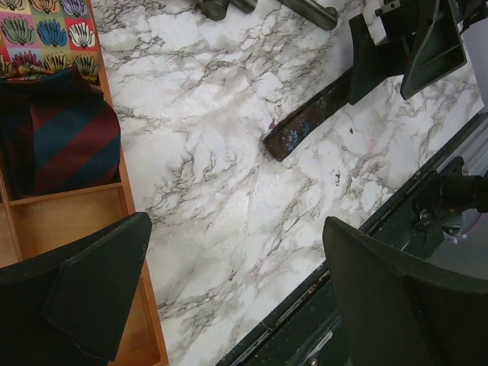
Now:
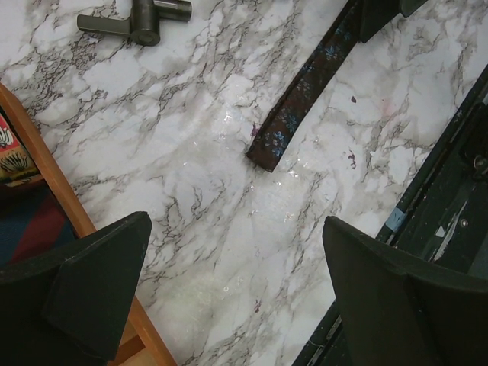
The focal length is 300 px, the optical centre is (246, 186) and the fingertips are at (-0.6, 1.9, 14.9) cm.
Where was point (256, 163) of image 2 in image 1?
[268, 151]
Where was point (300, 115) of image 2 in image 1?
[312, 125]
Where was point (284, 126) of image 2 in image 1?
[299, 128]
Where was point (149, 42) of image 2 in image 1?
[214, 16]
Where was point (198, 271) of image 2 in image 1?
[193, 227]
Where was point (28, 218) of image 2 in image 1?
[90, 117]
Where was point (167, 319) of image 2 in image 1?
[153, 261]
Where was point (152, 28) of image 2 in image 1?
[223, 5]
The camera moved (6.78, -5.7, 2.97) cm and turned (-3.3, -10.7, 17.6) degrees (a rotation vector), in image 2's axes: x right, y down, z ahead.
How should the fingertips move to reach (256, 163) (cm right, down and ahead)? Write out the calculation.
Match in image 1: (268, 151)
Lens distortion: small
With the camera's turn undone = (268, 151) rotated by (3.3, 10.7, -17.6) degrees = (310, 118)
Shift in x = 310 − 256 = 54 px
Pixels from centre = 310 − 246 = 64 px
Depth = (focal length × move right − pixels from centre × move ahead) / shift = (300 × 6.78 − 64 × 2.97) / 54 = (2034 − 190.08) / 54 = 1843.92 / 54 = 34.1 cm
Right of the camera = (x − centre x) × depth / focal length = (256 − 246) × 34.1 / 300 = 1.1 cm
Down from the camera = (y − centre y) × depth / focal length = (163 − 186) × 34.1 / 300 = -2.6 cm
From the fingertips = (right, down, depth) − fingertips = (1.1, -2.6, 34.1) − (-0.6, 1.9, 14.9) = (1.7, -4.5, 19.2) cm
Between the fingers? no
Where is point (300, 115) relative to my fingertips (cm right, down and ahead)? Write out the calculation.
Match in image 1: (312, 125)
Lens distortion: small
With the camera's turn undone = (312, 125) rotated by (3.3, 10.7, -17.6) degrees = (348, 76)
Shift in x = 348 − 300 = 48 px
Pixels from centre = 348 − 246 = 102 px
Depth = (focal length × move right − pixels from centre × move ahead) / shift = (300 × 6.78 − 102 × 2.97) / 48 = (2034 − 302.94) / 48 = 1731.06 / 48 = 36.1 cm
Right of the camera = (x − centre x) × depth / focal length = (300 − 246) × 36.1 / 300 = 6.5 cm
Down from the camera = (y − centre y) × depth / focal length = (115 − 186) × 36.1 / 300 = -8.5 cm
From the fingertips = (right, down, depth) − fingertips = (6.5, -8.5, 36.1) − (-0.6, 1.9, 14.9) = (7.1, -10.4, 21.2) cm
Between the fingers? no
